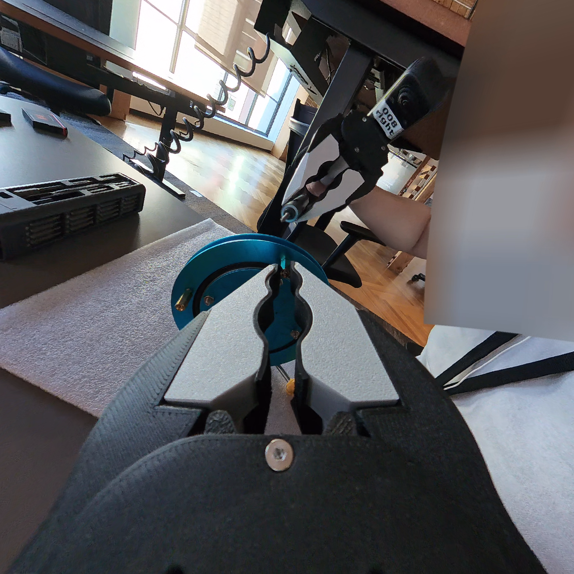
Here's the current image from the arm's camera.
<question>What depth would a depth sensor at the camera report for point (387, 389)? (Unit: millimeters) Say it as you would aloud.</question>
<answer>Sixty-seven millimetres</answer>
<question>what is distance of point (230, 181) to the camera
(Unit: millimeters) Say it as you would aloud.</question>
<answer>Three thousand ninety millimetres</answer>
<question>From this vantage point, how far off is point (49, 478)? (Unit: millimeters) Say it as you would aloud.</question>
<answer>One hundred seventeen millimetres</answer>
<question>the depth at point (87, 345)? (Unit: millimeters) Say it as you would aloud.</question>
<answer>One hundred sixty-nine millimetres</answer>
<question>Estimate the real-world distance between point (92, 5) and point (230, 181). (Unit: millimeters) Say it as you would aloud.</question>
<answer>One thousand seven hundred twenty-four millimetres</answer>
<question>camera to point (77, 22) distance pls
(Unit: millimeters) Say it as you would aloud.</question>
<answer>One thousand two hundred thirty-five millimetres</answer>
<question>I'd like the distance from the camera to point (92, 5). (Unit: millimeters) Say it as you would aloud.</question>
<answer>One thousand four hundred sixty-eight millimetres</answer>
